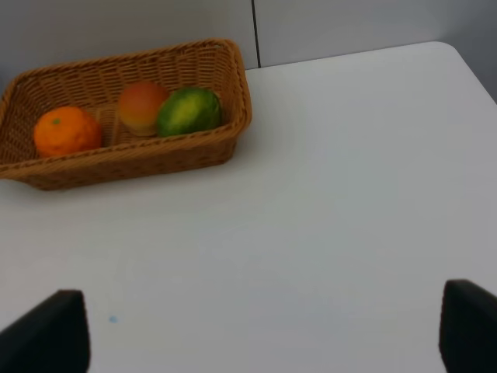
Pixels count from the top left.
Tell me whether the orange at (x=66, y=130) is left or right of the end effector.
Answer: In this image, the orange at (x=66, y=130) sits on the gripper's left.
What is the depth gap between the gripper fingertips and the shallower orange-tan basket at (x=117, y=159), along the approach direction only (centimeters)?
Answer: The along-axis distance from the fingertips to the shallower orange-tan basket at (x=117, y=159) works out to 35.3cm.
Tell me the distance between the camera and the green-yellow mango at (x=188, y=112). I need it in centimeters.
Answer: The range from the camera to the green-yellow mango at (x=188, y=112) is 50.2cm.
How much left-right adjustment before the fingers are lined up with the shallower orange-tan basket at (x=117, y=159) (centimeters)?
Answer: To be in line with the shallower orange-tan basket at (x=117, y=159), the fingertips should slide 13.5cm left.
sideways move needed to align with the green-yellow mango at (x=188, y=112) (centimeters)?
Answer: Measured left/right from the fingertips, the green-yellow mango at (x=188, y=112) sits 6.7cm left.
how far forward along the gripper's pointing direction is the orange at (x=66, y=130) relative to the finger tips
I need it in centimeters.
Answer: The axial distance from the jaws to the orange at (x=66, y=130) is 39.4cm.
